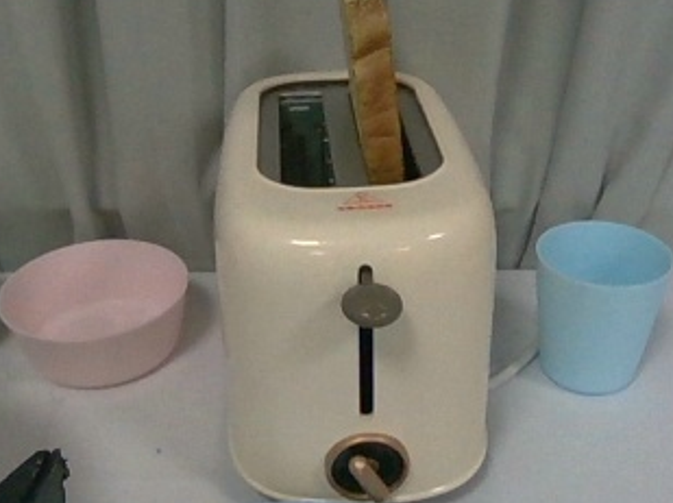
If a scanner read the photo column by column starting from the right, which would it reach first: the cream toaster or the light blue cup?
the light blue cup
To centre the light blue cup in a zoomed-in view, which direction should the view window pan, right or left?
right
